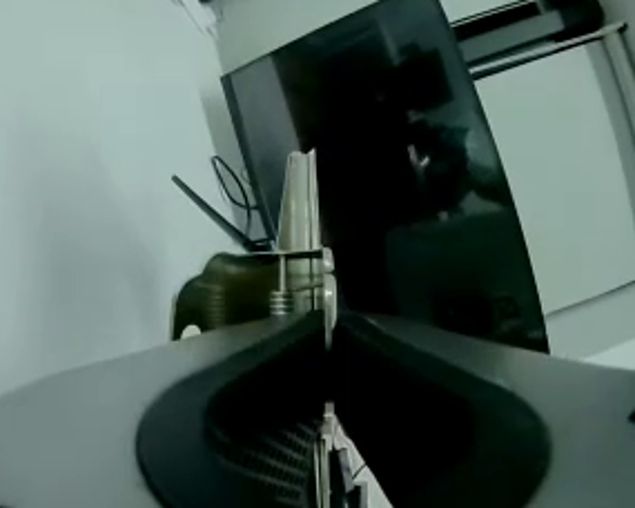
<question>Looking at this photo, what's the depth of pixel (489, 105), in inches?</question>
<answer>29.2 in</answer>
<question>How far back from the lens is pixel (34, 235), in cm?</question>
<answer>29.5 cm</answer>
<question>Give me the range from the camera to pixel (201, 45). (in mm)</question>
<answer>612 mm</answer>
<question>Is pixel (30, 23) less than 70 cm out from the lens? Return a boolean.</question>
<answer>true</answer>
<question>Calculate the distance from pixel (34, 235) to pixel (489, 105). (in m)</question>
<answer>0.931 m</answer>
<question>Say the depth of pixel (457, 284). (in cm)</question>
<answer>45.3 cm</answer>
